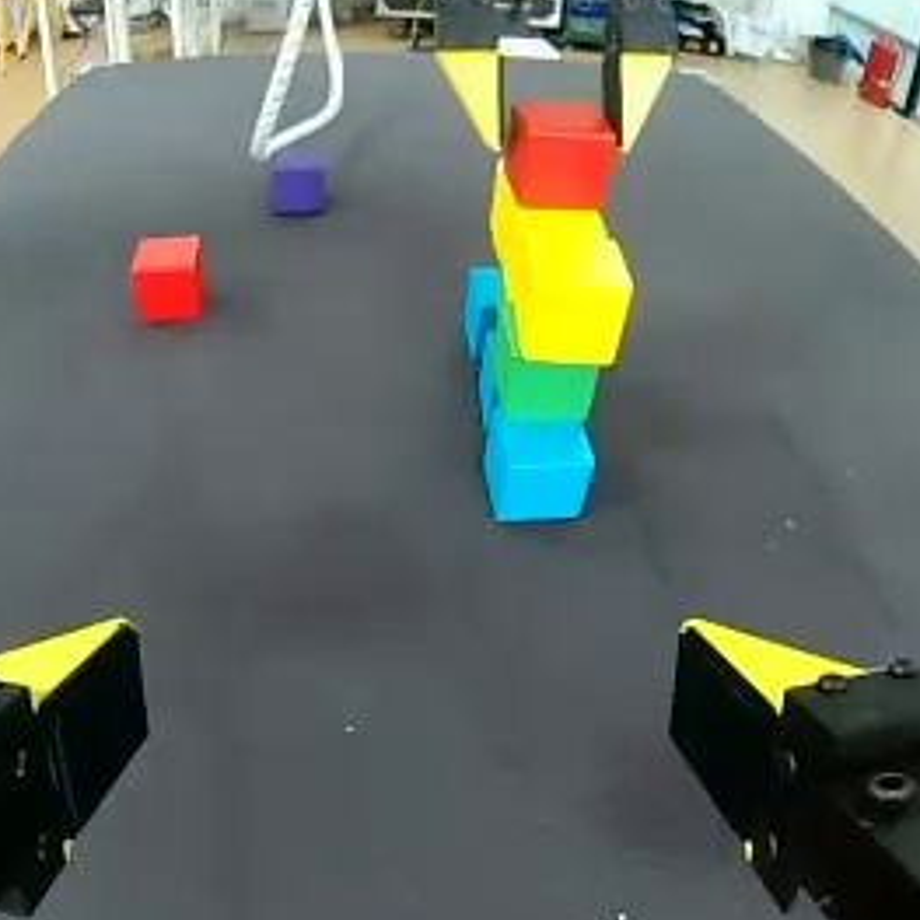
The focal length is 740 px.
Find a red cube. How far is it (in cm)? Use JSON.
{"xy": [564, 152], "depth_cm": 23.5}
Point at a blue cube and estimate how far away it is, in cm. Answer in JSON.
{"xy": [533, 460], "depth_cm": 24.1}
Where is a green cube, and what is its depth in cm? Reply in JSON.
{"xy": [533, 390], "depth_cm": 23.8}
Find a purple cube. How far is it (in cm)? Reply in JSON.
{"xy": [299, 173], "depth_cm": 40.7}
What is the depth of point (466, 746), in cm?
18.9
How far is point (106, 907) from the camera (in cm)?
13.9
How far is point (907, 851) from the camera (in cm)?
4.5
